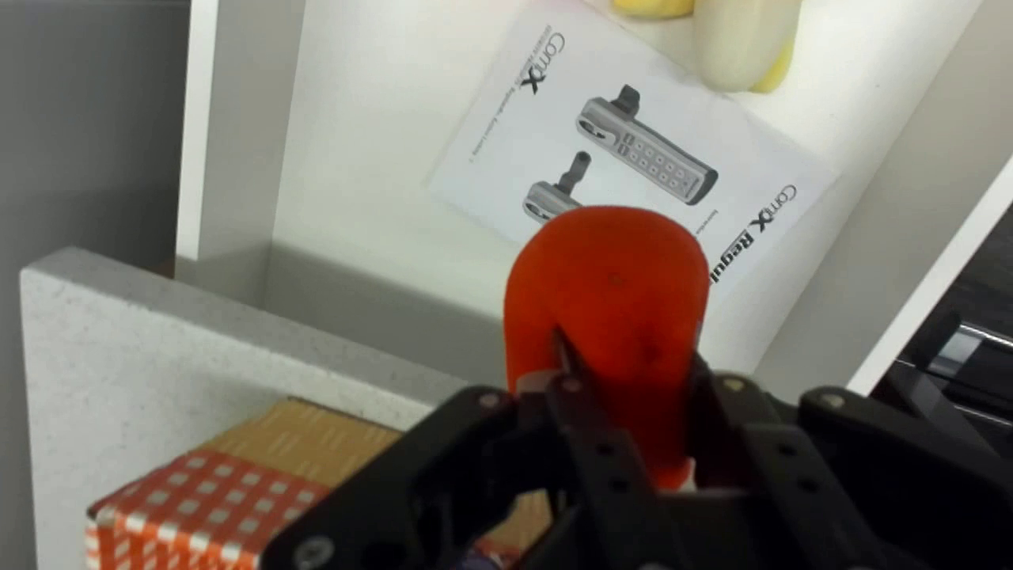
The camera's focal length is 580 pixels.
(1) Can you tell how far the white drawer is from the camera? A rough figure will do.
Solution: ~40 cm
